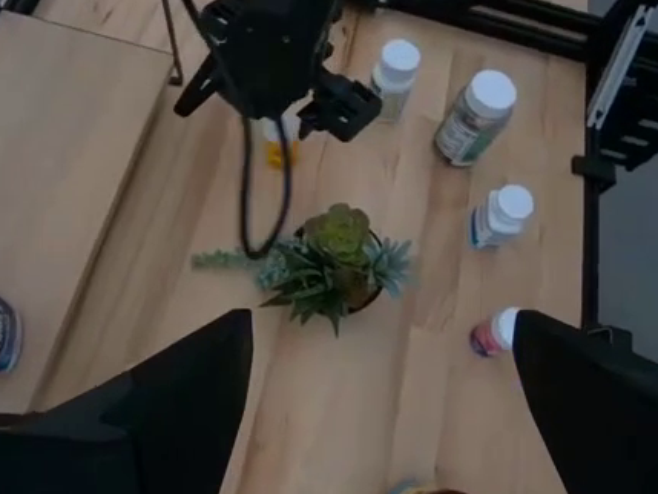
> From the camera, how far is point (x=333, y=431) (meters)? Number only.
0.489
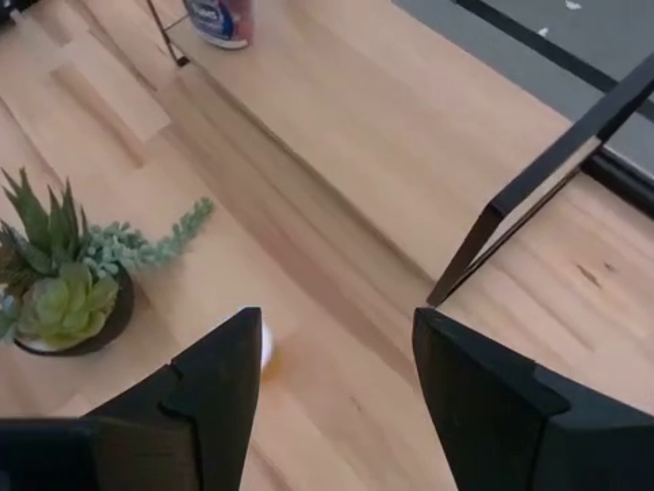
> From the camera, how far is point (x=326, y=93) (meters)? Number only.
0.430
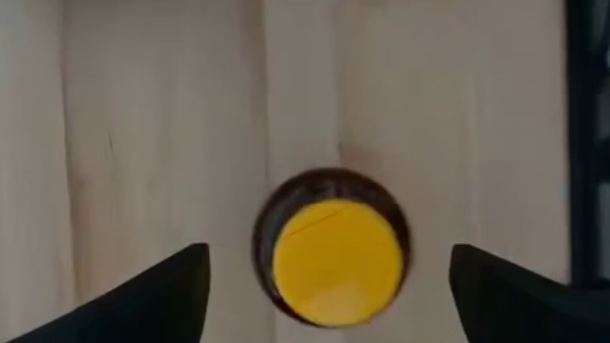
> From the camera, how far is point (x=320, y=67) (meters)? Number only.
0.300
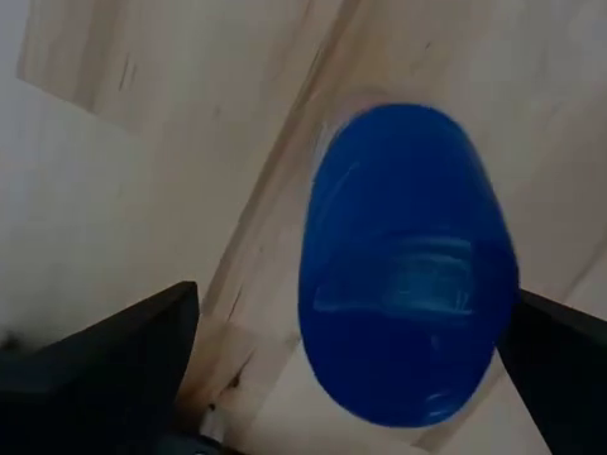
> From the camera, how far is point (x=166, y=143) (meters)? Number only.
0.155
